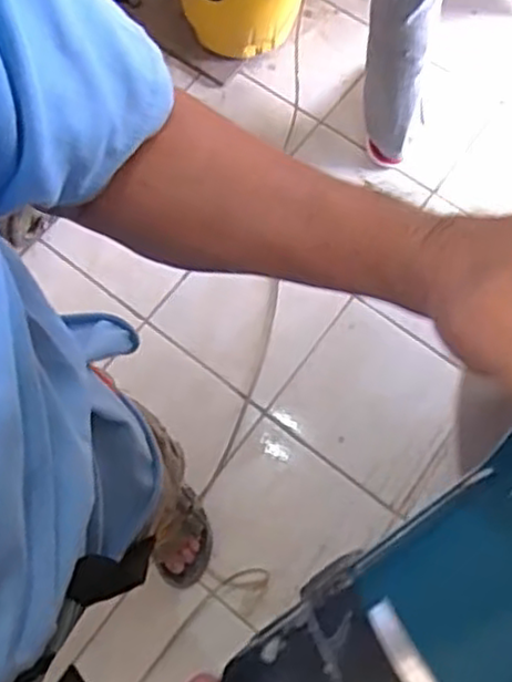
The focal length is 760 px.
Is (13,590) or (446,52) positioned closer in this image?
(13,590)

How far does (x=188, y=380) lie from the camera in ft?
4.886

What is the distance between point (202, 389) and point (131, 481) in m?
0.916

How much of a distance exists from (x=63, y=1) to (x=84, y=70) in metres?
0.031

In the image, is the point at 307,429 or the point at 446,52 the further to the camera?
the point at 446,52

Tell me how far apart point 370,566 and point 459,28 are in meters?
1.668

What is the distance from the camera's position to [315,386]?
4.864 ft

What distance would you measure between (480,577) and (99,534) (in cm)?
29.5

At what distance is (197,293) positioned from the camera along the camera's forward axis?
4.942ft

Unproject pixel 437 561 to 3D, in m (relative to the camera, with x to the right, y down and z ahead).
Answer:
(0.071, 0.085, 0.313)

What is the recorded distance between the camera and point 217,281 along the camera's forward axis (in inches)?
59.16

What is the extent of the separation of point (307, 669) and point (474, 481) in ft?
0.314

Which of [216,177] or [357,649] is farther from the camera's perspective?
[216,177]

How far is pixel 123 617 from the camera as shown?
1.321 metres

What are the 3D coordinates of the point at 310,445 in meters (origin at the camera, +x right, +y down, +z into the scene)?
(0.102, 0.188, 1.445)

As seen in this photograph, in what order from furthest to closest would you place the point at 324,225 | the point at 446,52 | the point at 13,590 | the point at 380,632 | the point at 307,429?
the point at 446,52 → the point at 307,429 → the point at 13,590 → the point at 324,225 → the point at 380,632

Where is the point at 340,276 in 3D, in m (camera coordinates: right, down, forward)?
(0.038, -0.030, 0.343)

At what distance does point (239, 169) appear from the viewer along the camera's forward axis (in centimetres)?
37.8

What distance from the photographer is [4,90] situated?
285mm

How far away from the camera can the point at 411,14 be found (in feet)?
4.115

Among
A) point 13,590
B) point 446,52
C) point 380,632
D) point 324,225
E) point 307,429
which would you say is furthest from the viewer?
point 446,52

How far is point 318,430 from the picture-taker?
4.754 ft

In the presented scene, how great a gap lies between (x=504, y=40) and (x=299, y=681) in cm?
175.5
